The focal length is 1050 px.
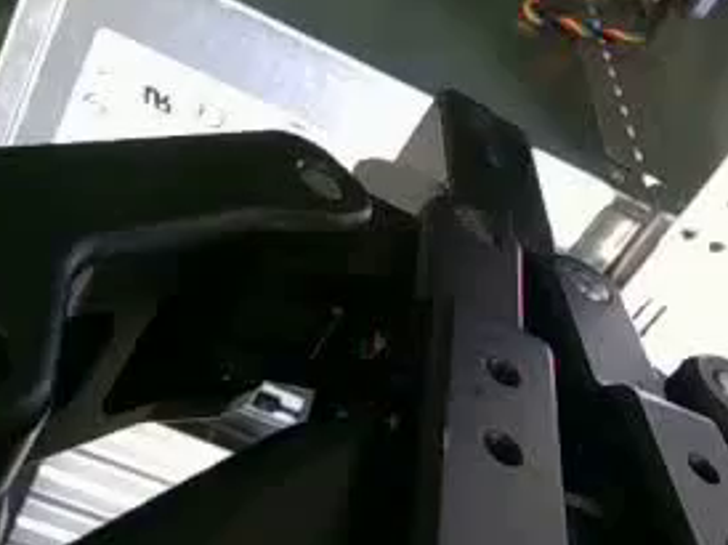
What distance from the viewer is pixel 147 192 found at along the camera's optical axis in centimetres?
9.7

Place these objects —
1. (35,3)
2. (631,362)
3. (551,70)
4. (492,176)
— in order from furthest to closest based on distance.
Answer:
(551,70) → (35,3) → (492,176) → (631,362)

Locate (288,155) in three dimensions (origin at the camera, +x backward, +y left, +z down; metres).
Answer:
(-0.113, 0.008, -0.013)

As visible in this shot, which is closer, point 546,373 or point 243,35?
point 546,373

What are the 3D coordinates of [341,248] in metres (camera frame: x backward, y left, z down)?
(-0.108, 0.002, -0.003)

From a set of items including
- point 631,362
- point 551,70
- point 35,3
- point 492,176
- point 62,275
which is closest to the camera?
point 62,275

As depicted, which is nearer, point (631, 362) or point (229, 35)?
point (631, 362)

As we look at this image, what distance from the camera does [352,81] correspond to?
0.709 feet

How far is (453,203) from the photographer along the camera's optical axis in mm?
123

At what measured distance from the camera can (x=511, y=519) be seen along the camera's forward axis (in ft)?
0.25

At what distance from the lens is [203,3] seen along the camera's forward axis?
0.21 meters

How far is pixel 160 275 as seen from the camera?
96mm

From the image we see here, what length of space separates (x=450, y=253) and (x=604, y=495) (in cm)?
2.9

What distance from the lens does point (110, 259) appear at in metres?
0.09

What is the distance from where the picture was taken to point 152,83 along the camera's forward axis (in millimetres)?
219

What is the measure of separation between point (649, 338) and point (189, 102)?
0.11 m

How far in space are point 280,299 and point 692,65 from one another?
186 millimetres

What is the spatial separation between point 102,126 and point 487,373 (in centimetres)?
15.6

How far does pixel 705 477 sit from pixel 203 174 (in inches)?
2.14

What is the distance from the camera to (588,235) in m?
0.23

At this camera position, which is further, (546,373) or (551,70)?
(551,70)

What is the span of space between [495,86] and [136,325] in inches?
6.13

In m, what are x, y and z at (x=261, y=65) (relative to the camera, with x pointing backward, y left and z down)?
(-0.215, 0.021, -0.043)
